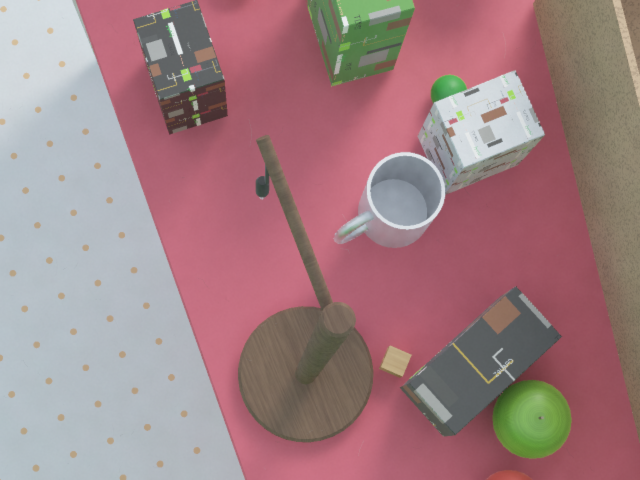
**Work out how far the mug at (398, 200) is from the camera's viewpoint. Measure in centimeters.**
121.7

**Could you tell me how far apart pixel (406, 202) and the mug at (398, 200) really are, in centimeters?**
0.8

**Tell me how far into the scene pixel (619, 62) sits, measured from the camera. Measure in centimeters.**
104.6

